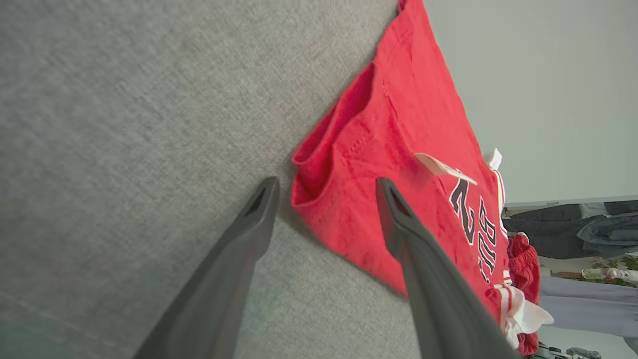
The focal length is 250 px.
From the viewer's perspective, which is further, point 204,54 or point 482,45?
point 482,45

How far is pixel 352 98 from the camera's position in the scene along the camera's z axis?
127mm

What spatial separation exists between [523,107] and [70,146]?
2.756 feet

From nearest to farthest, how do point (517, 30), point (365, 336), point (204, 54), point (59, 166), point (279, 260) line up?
1. point (59, 166)
2. point (204, 54)
3. point (279, 260)
4. point (365, 336)
5. point (517, 30)

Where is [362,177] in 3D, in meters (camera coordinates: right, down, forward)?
(0.022, 0.003, 0.130)

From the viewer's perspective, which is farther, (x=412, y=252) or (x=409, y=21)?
(x=409, y=21)

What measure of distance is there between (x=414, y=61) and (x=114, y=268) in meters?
0.21

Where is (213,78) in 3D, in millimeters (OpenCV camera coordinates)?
(-37, -32, 84)

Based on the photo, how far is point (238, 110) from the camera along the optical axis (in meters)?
0.09

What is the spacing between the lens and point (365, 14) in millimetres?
147

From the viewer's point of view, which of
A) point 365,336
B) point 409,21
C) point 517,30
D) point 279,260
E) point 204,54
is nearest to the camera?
point 204,54

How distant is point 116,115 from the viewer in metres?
0.07

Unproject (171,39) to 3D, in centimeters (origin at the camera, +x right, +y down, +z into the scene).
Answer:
(-4.8, -4.2, 7.6)

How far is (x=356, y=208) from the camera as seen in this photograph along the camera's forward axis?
4.91 inches

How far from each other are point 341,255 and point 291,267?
0.093 feet

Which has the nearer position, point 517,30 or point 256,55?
point 256,55

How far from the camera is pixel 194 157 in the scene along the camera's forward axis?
0.267 feet

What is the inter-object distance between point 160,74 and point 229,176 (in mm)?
39

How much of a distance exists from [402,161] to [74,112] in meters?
0.15

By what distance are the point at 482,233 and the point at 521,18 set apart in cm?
53.9

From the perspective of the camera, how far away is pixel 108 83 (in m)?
0.07

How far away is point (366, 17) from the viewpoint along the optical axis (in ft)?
0.48

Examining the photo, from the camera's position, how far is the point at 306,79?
0.11 metres
